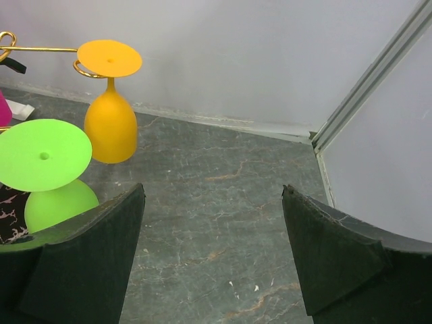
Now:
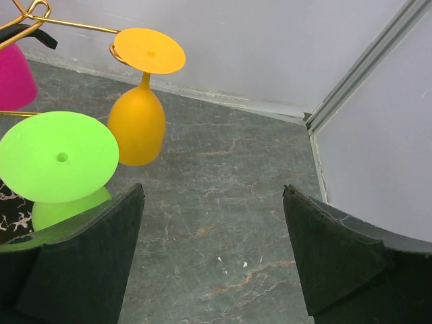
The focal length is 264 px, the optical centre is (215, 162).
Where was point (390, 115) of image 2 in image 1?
[393, 134]
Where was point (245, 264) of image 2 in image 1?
[256, 287]
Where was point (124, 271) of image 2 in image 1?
on the gripper
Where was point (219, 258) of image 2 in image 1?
[231, 283]
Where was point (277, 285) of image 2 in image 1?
[289, 308]
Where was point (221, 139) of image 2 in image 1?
[229, 162]
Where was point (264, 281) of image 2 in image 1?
[276, 305]
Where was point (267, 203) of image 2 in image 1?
[276, 225]
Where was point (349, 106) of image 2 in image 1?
[354, 125]
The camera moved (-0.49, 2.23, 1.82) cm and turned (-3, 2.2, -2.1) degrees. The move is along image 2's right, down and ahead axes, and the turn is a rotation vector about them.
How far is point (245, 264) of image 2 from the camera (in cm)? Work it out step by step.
In image 1: (256, 287)
Lens distortion: small
With the camera's turn undone = (256, 287) rotated by (3, -2.2, 2.1) degrees = (241, 271)
Shift in y = 271 - 264 = 7 px, too small to triangulate
Estimated depth: about 46.3 cm
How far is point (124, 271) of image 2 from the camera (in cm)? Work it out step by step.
In image 1: it moves with the camera, so can't triangulate
Estimated depth: about 11.8 cm
